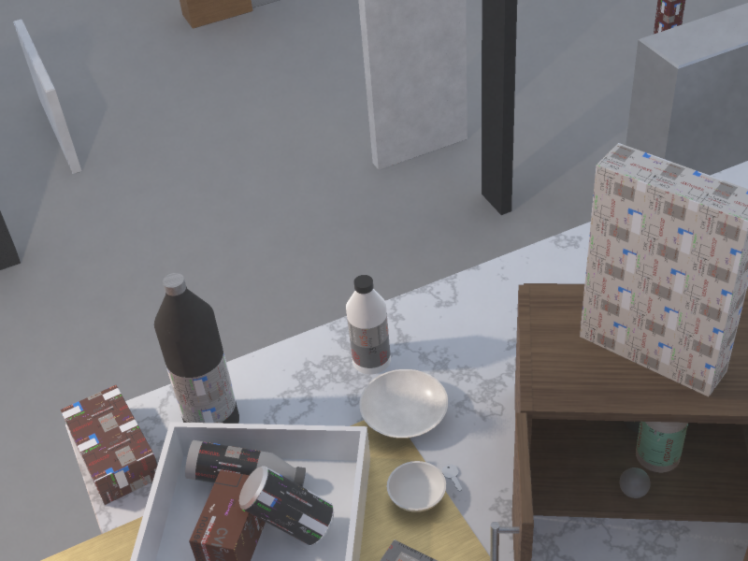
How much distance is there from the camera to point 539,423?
160.1cm

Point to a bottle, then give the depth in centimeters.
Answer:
(367,327), 164.3 centimeters

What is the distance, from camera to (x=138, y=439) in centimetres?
157.4

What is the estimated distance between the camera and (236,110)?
13.006 feet

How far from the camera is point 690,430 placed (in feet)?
5.153

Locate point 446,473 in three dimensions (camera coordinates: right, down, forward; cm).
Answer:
(10.9, 28.9, 155.9)

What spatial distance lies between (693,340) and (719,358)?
0.039 meters

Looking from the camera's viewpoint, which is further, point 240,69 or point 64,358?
point 240,69

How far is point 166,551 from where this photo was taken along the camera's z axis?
1493 millimetres

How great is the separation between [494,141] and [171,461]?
6.434 feet

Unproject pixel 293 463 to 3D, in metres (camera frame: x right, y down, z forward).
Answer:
(-0.124, 0.280, 1.592)

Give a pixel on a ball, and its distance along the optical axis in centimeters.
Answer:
(635, 482), 146.3 centimeters

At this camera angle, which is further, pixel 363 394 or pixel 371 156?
pixel 371 156

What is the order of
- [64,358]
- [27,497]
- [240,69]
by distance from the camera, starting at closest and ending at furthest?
[27,497]
[64,358]
[240,69]

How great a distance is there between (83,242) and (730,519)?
2515mm

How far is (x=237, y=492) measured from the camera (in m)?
1.466

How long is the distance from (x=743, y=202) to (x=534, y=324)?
0.378 metres

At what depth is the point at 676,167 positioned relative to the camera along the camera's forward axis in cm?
121.2

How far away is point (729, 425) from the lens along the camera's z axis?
1.572 m
